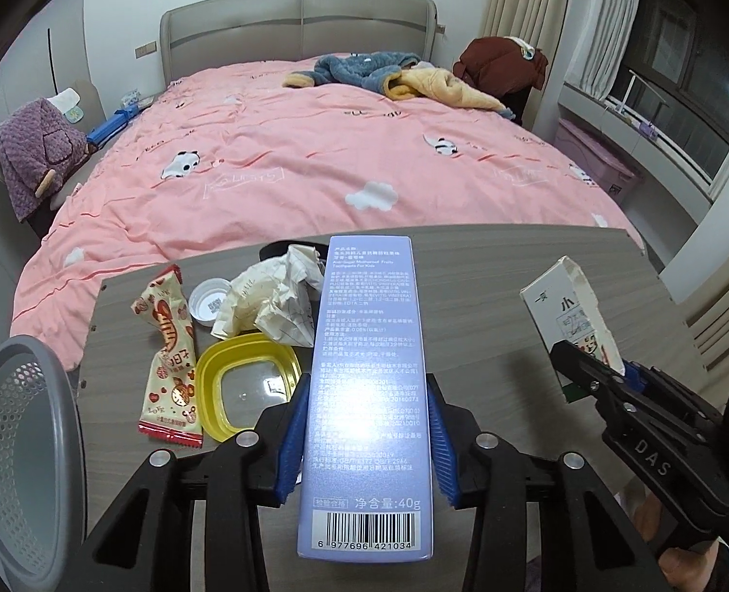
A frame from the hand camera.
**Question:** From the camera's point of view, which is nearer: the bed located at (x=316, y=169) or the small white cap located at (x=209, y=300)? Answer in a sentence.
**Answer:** The nearer to the camera, of the bed located at (x=316, y=169) and the small white cap located at (x=209, y=300), is the small white cap.

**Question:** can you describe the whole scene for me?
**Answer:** it's a bedroom with a grey table at the foot of a bed covered in pink bedding. on the table there's a bunch of small rubbish like wrappers and crumpled paper, and a basket sits on the left. black grippers are reaching in, each with a box in its jaws.

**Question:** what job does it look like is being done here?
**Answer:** it looks like rubbish is being cleared off the table, probably into the basket.

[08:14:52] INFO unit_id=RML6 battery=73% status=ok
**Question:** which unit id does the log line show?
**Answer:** RML6

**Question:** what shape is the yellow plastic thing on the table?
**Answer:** a square with rounded corners

